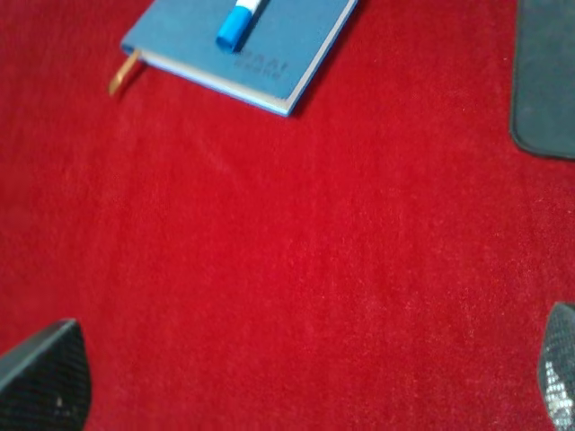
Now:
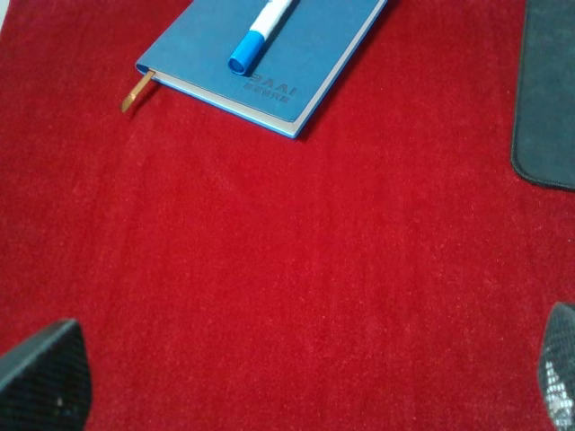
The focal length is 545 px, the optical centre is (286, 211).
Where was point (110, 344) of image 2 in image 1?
[109, 331]
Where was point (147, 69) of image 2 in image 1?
[133, 49]
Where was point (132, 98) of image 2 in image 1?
[119, 79]
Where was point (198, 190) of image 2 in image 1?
[191, 172]
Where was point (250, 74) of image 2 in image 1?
[239, 51]
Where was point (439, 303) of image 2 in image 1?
[439, 280]
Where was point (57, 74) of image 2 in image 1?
[41, 56]
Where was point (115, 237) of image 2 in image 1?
[109, 223]
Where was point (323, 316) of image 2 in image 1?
[323, 296]
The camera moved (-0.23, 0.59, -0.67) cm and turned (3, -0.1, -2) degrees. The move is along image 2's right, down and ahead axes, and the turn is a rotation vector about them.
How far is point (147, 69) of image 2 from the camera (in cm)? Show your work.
In image 1: (133, 49)
Lens distortion: small
With the camera's turn undone = (133, 49) rotated by (-3, 0.1, 2) degrees = (141, 75)
Parallax in x = 141 - 147 = -6 px, too small to triangulate
Depth by eye ≈ 48.9 cm
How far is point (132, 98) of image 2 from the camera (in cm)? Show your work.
In image 1: (119, 79)
Lens distortion: small
With the camera's turn undone = (119, 79) rotated by (-3, 0.1, 2) degrees = (126, 103)
Parallax in x = 126 - 132 = -6 px, too small to triangulate
Depth by eye ≈ 47.1 cm
